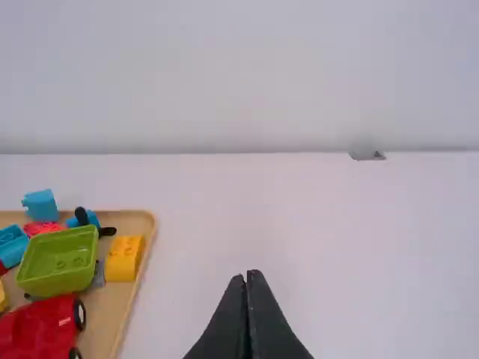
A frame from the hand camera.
(1) how far in front of the tool tip is the yellow block at (124, 258), along the approach
Roughly is fine.
Solution: 0.18 metres.
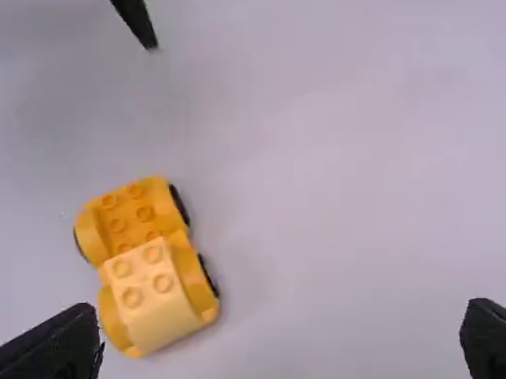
(2) how far in front of the tool tip is the lighter block at (152, 289), along the approach
Roughly is fine.
Solution: 0.08 metres.
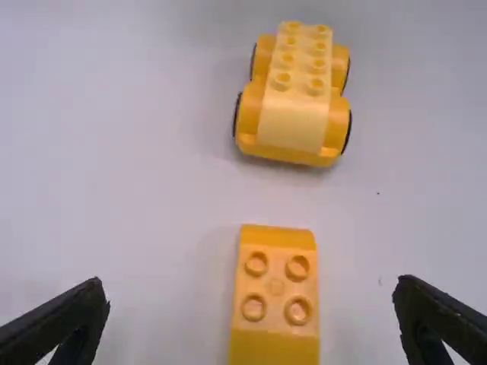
(3) how far in front of the tool tip is the loose yellow block at (277, 300), along the approach
Roughly is fine.
Solution: 0.01 metres.
